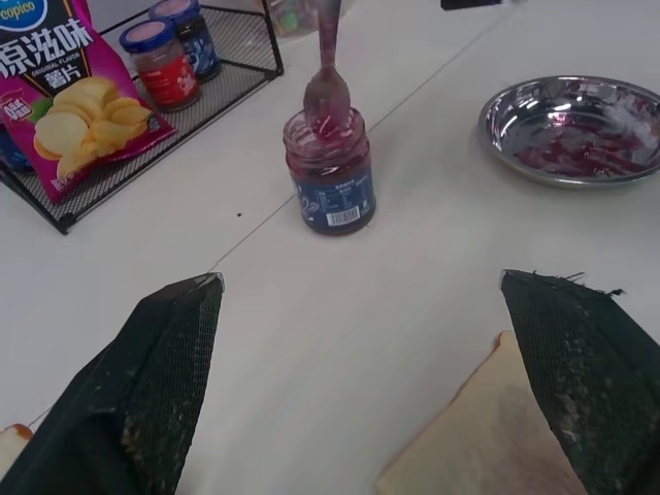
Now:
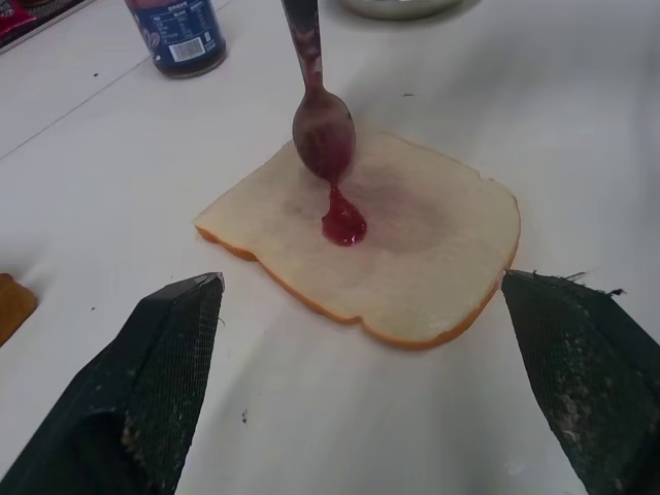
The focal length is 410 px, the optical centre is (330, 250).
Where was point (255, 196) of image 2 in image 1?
[439, 454]
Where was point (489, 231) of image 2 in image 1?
out of view
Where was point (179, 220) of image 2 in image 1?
[348, 451]
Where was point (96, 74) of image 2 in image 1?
[239, 214]
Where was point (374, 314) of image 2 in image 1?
out of view
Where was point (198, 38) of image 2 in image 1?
[356, 207]
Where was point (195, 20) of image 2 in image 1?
[357, 192]
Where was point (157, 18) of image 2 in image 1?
[322, 193]
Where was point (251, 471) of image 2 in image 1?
out of view
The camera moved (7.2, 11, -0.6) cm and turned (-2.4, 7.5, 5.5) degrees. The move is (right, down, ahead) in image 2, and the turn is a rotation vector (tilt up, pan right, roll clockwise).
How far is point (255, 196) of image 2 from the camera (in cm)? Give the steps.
Same point in image 1: (439, 454)
Lens distortion: small
With the camera's turn undone = (439, 454) rotated by (2.4, -7.5, -5.5) degrees = (399, 419)
Shift in y = 419 − 196 = 223 px
Pixels from centre = 419 − 250 = 169 px
Depth = (focal length × move down − pixels from centre × move ahead) ÷ shift = (410 × 11 − 169 × (-0.6)) ÷ 223 = (4510 − (-101.4)) ÷ 223 = 4611.4 ÷ 223 = 20.7 cm
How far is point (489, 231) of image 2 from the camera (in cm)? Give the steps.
Same point in image 1: out of view, so can't triangulate
Estimated depth ≈ 17.4 cm
